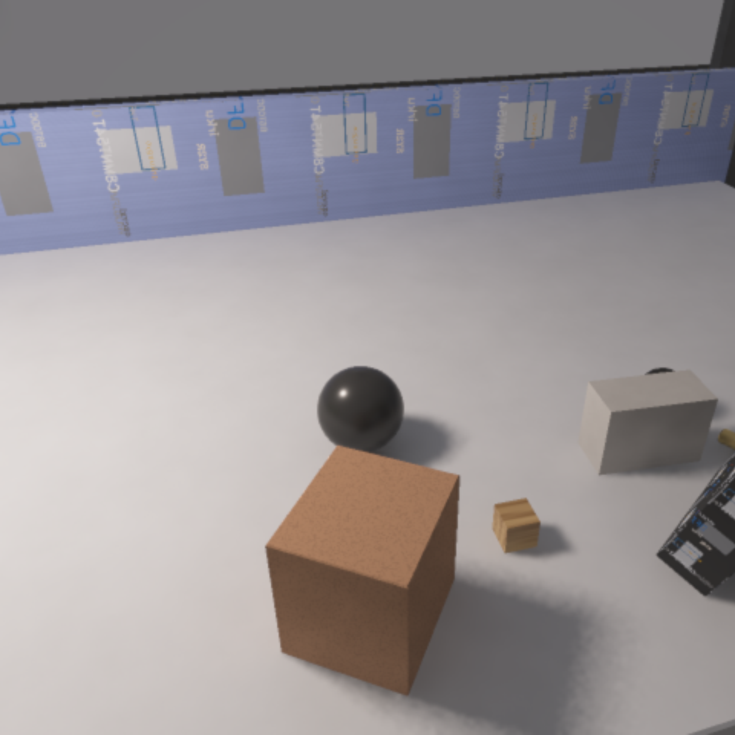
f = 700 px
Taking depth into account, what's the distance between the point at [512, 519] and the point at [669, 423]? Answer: About 147 millimetres
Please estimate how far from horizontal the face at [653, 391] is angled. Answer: About 0°
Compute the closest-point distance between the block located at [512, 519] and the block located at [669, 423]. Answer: About 79 millimetres
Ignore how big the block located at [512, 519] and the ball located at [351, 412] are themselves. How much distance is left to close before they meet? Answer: About 98 millimetres
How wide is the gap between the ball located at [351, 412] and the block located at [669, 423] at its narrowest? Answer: About 138 millimetres
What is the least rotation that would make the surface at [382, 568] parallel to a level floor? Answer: About 1°
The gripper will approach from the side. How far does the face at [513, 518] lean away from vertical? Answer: About 89°
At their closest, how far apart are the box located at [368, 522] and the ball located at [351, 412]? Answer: About 75 millimetres
